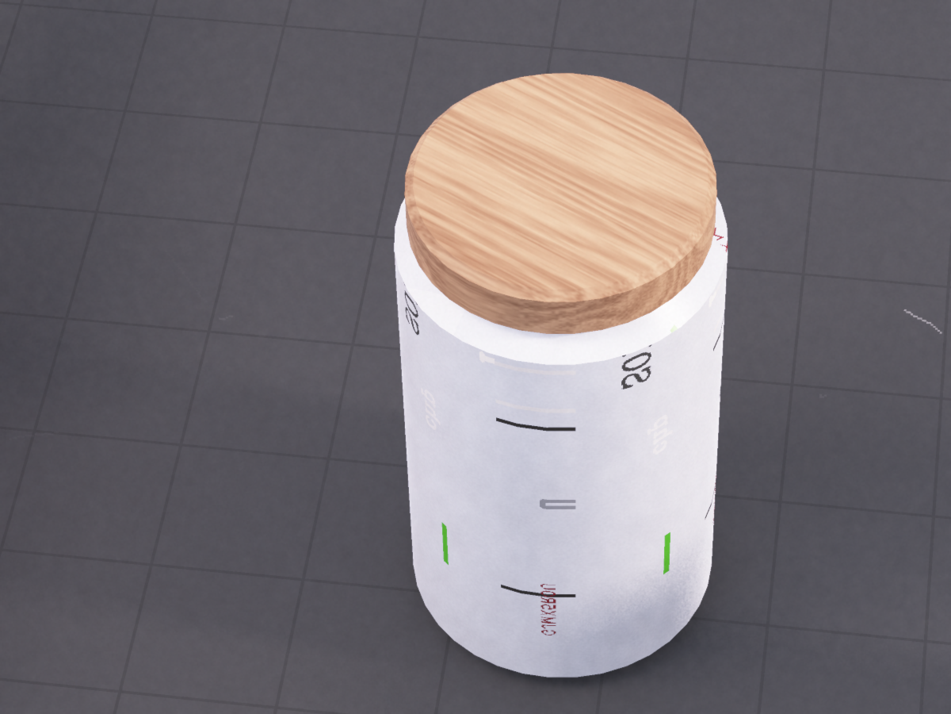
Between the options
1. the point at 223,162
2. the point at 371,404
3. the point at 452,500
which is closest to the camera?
the point at 452,500

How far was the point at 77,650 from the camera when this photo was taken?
88.4cm

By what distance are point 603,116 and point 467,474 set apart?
0.303ft

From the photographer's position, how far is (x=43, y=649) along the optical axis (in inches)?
34.83

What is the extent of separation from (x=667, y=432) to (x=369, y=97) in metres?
0.24

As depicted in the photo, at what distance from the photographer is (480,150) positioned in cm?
78.9

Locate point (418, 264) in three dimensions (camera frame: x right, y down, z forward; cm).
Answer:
(-1.3, -2.1, 78.9)

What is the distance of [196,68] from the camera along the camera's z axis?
1.02m

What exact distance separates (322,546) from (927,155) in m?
0.22

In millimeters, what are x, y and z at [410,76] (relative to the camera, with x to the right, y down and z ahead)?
(-20, -84, 1016)

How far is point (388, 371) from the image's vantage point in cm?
94.3

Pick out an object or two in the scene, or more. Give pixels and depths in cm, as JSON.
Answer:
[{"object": "jar", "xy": [561, 370], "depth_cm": 77.5}]

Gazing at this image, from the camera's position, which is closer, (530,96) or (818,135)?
(530,96)

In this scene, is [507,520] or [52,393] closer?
[507,520]

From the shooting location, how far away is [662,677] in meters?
0.88

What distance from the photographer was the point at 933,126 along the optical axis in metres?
1.00

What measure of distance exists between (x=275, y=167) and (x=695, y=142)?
23.2 centimetres

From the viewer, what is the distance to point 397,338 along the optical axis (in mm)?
950
